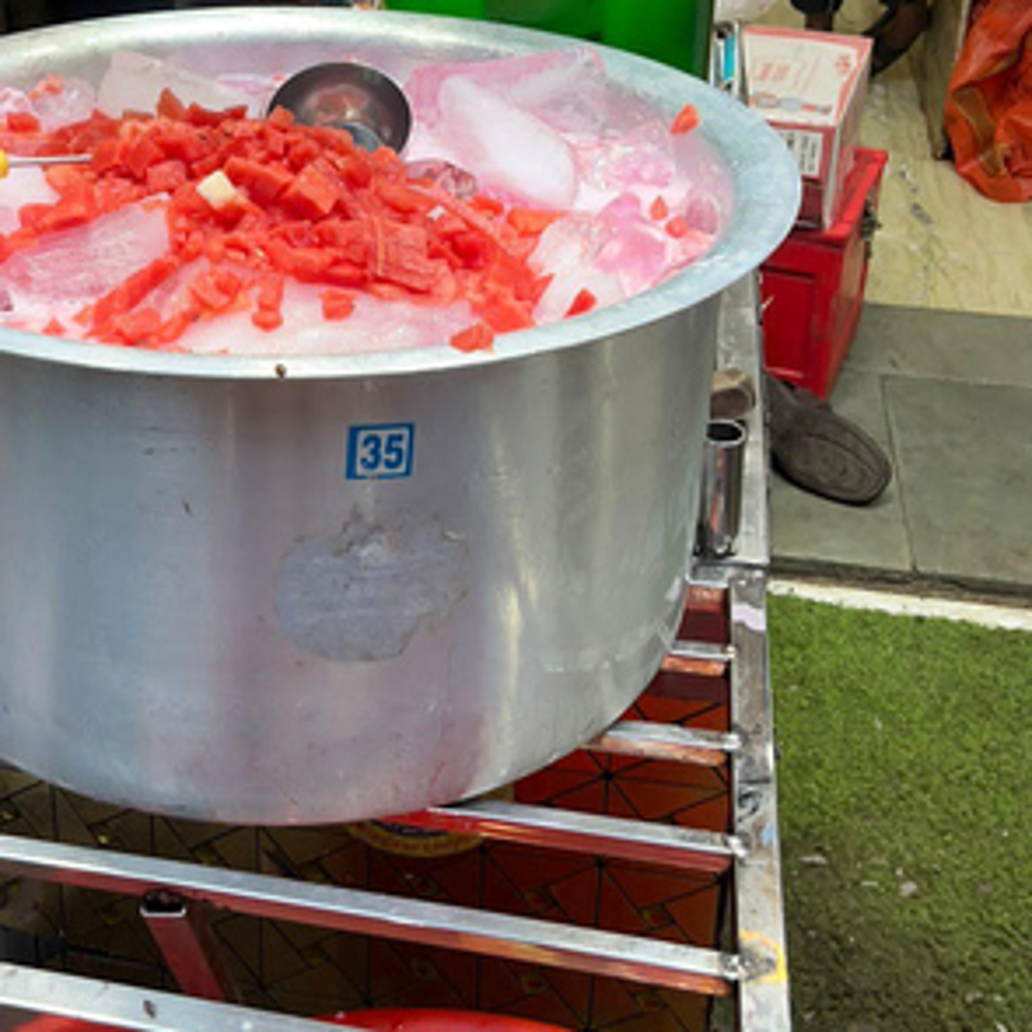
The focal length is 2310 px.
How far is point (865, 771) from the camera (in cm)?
216.6
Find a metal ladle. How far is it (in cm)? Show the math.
Pixel: (348, 103)
Endpoints: (281, 85), (411, 120)
Apparent size = √((411 − 281)² + (120 − 85)²) = 135 px
Real size ≈ 8.3 cm
Depth = focal length × real size ÷ apparent size = 2310 × 8.3 ÷ 135 = 142.0 cm
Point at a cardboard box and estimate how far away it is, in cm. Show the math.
Pixel: (813, 106)
Endpoints: (795, 33), (834, 222)
Apparent size = √((834 − 795)² + (222 − 33)²) = 193 px
Real size ≈ 22.6 cm
Depth = focal length × real size ÷ apparent size = 2310 × 22.6 ÷ 193 = 270.5 cm
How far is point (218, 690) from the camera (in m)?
1.174
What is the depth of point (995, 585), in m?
2.483
